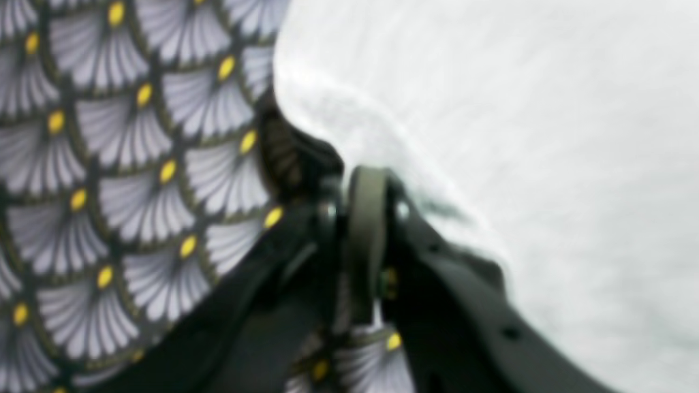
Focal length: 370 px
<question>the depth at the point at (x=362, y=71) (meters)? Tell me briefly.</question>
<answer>Roughly 0.13 metres from the viewpoint.</answer>
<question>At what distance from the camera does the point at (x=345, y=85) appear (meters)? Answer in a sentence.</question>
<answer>I'd say 0.13 metres.</answer>
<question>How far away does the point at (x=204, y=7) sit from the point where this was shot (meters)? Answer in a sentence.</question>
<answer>It's about 0.13 metres away.</answer>
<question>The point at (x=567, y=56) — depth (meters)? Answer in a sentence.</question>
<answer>It's 0.14 metres away.</answer>
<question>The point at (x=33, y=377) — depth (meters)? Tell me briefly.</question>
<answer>Estimated at 0.12 metres.</answer>
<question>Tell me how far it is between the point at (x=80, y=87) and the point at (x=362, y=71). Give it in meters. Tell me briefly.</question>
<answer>Best guess: 0.10 metres.</answer>
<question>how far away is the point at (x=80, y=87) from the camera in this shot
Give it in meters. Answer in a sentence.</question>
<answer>I'd estimate 0.13 metres.</answer>
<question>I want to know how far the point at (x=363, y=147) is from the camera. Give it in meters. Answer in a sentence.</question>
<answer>I'd estimate 0.12 metres.</answer>
